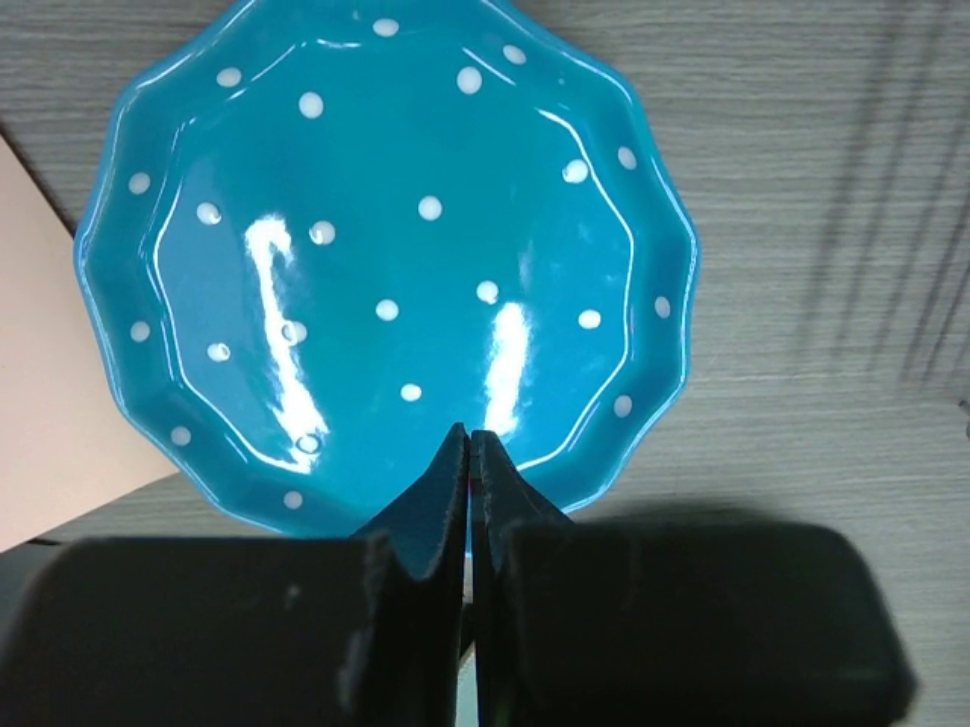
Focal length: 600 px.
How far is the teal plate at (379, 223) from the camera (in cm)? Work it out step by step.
True size ≈ 19.1 cm
Edges: (76, 268), (696, 268)
Size in pixels = 696 - 76 = 620 px
Distance from the camera = focal length · true size / size in pixels = 600 · 19.1 / 620 = 18.5 cm
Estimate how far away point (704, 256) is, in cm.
21.3
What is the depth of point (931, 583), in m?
0.28
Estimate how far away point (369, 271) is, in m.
0.20
